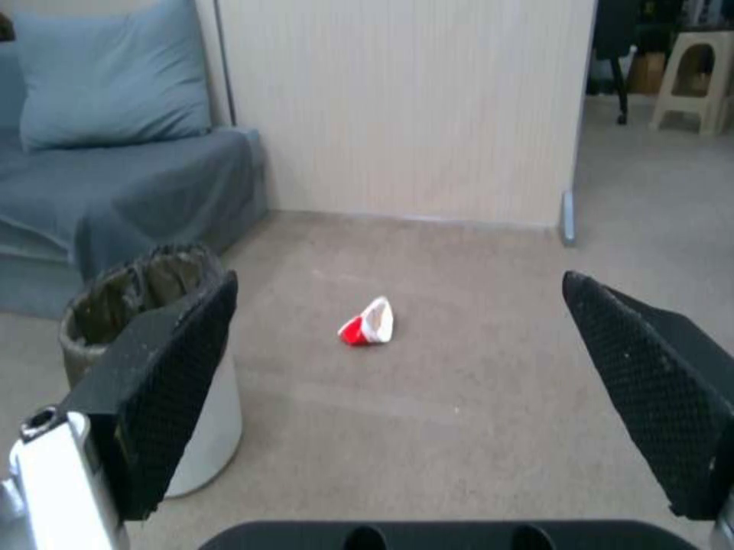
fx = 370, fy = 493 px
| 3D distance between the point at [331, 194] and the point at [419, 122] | 0.45 m |
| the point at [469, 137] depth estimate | 1.38 m |
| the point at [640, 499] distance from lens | 0.62 m |
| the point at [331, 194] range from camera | 1.62 m |
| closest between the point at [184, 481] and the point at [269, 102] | The point at [184, 481] |
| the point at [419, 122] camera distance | 1.41 m |
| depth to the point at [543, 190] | 1.38 m |
